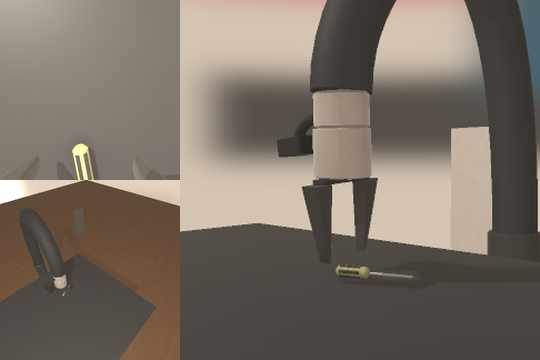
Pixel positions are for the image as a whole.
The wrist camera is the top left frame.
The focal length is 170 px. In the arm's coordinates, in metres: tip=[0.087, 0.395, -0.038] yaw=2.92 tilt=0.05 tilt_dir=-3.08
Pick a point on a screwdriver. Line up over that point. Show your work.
Screwdriver: pixel (83, 168)
Going straight down, the gripper lands at: (86, 155)
Error right in the picture ≈ -0.003 m
Error up in the picture ≈ -0.011 m
Picture right, in the arm's axes = (cos(yaw), sin(yaw)) = (cos(2.92), sin(2.92)) = (-0.976, 0.220)
Picture up, in the arm's axes = (-sin(yaw), cos(yaw)) = (-0.220, -0.976)
Move = error right · picture right + error up · picture up = -0.003 · (-0.976, 0.220) + (-0.011) · (-0.220, -0.976) = (0.005, 0.010) m
Target = tip + move = (0.087, 0.395) + (0.005, 0.010) = (0.092, 0.405) m
Distance to move = √(0.005² + 0.010²) = 0.011 m
Lined up before the move (within 0.02 m)? 0.011 < 0.02, so yes
